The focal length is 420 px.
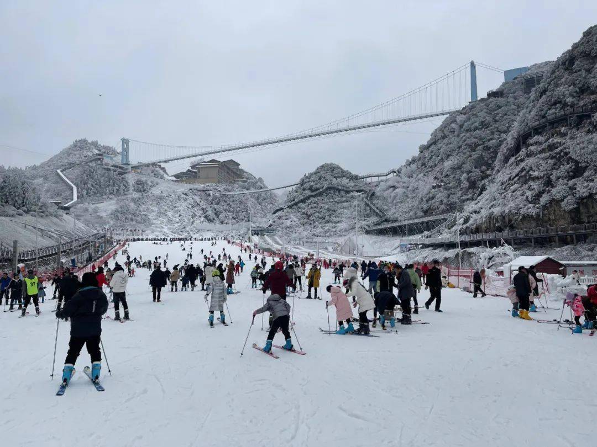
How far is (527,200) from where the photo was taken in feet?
140

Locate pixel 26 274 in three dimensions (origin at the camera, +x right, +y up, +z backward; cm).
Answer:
(-810, -152, -1242)

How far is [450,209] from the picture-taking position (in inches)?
2653

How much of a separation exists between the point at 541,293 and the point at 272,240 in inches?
2508

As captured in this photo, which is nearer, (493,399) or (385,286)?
(493,399)

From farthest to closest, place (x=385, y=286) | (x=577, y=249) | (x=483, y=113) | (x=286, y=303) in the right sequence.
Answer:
(x=483, y=113) > (x=577, y=249) > (x=385, y=286) > (x=286, y=303)

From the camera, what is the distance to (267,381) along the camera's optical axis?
17.5ft

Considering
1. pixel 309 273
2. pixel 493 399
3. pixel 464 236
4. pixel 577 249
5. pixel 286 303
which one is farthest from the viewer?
pixel 464 236

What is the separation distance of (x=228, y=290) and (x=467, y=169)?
63.8 m

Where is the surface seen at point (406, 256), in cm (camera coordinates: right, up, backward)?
(1286, -392, -4972)

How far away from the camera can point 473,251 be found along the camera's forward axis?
140 feet

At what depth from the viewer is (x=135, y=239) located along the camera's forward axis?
2470 inches

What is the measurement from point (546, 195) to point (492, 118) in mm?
42478

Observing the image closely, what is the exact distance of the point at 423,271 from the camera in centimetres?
1722

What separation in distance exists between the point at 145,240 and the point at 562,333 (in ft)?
202

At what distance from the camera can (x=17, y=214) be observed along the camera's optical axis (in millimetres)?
56938

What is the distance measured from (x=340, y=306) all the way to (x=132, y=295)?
1132 centimetres

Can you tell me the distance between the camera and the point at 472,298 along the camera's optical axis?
48.9ft

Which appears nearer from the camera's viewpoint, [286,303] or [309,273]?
[286,303]

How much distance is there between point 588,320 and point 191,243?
176ft

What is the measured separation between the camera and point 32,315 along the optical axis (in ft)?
37.6

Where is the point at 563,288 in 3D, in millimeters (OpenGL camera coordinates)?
(8673, -2130, -13695)

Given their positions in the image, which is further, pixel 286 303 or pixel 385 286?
pixel 385 286
